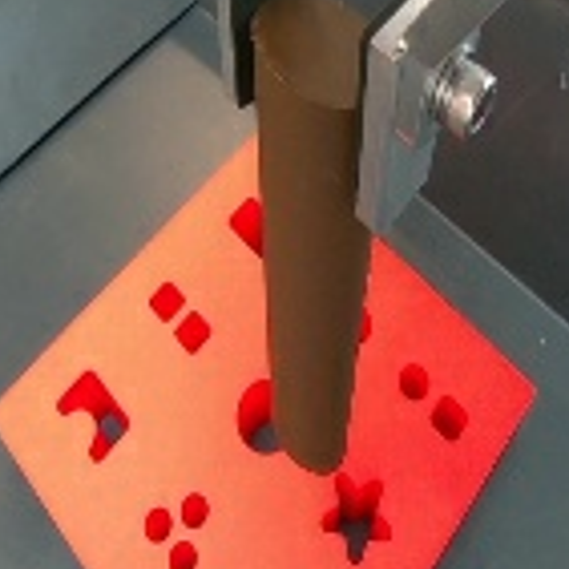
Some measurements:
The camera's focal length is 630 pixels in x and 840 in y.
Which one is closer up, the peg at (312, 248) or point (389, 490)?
the peg at (312, 248)
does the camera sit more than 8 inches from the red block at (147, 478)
yes
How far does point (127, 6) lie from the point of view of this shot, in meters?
about 0.546 meters
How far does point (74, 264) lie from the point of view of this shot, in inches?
about 18.4 inches
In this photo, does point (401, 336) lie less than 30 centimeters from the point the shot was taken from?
no
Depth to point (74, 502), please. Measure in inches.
about 13.6 inches
